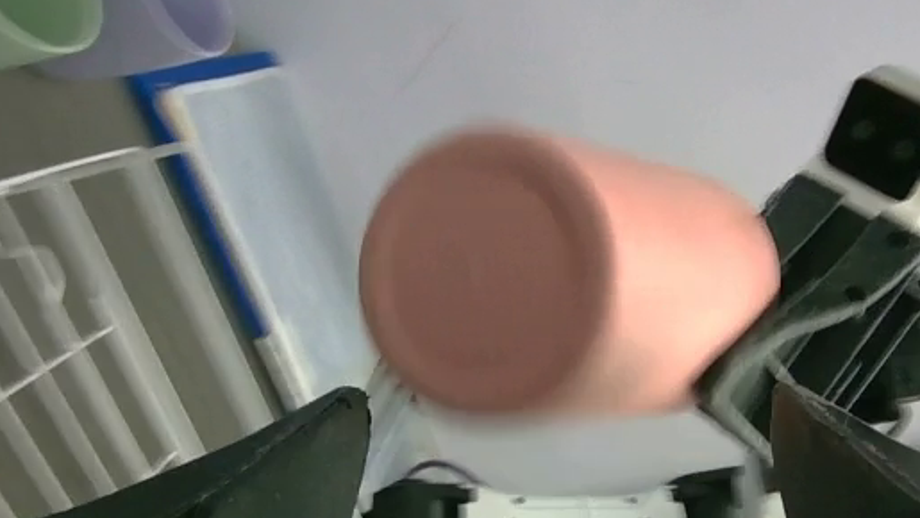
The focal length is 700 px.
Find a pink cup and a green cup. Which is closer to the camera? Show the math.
Pink cup: pixel (545, 274), depth ~ 13.8 cm
Green cup: pixel (41, 6), depth ~ 33.8 cm
Depths: 13.8 < 33.8
Closer: pink cup
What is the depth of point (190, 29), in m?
0.44
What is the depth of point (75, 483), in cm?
39.4
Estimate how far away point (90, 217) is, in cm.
44.2
